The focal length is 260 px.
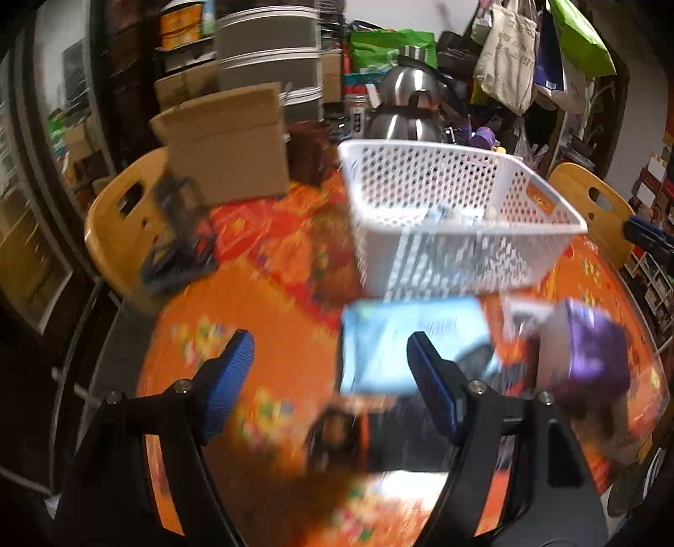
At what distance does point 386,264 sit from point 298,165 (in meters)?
0.339

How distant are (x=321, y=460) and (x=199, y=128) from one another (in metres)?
0.474

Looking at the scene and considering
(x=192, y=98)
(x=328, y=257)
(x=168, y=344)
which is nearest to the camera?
(x=168, y=344)

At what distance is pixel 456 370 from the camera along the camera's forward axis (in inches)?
3.11

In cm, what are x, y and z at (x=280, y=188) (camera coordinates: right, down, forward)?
(-9.1, -14.8, 46.2)

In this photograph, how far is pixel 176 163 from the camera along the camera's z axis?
1.232ft

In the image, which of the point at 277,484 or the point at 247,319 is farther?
the point at 247,319

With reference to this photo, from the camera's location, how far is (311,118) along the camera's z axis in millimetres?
510

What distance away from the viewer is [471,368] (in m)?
0.189

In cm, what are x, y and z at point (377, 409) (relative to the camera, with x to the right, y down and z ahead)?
(3.9, 11.7, 19.1)

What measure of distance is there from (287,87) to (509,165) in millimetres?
434

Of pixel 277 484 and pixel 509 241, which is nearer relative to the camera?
pixel 277 484

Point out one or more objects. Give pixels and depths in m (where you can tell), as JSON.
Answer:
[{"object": "white perforated basket", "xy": [464, 177], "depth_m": 0.379}, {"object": "cardboard box", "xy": [236, 143], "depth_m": 0.379}, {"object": "light blue soft packet", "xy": [405, 341]}]

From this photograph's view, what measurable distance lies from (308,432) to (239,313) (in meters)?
0.158

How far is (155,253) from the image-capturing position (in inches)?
12.99

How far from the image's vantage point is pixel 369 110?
1.780 ft

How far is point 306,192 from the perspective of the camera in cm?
48.1

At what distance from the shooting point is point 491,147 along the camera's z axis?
53.6 cm
